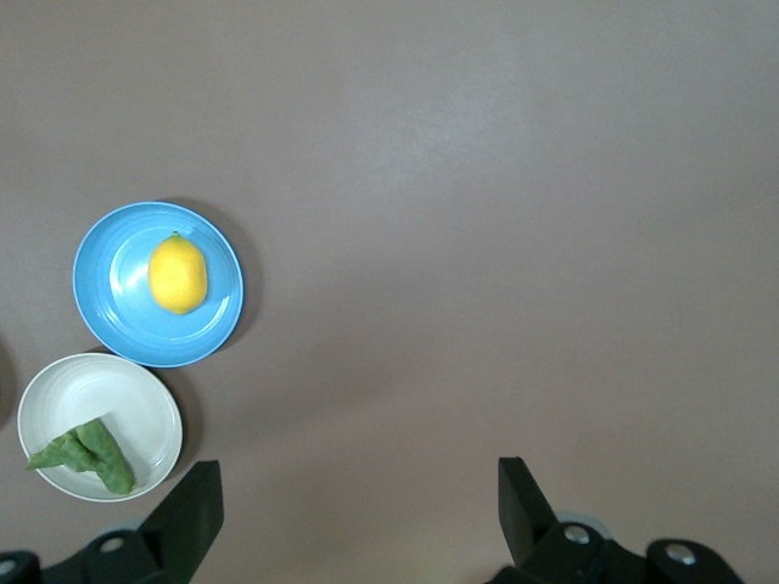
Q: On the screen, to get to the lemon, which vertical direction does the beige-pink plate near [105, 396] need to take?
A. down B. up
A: B
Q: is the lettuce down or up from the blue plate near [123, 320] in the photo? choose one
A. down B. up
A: A
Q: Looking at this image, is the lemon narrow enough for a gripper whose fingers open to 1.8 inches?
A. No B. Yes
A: A
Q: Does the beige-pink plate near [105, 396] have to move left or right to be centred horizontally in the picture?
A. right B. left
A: A
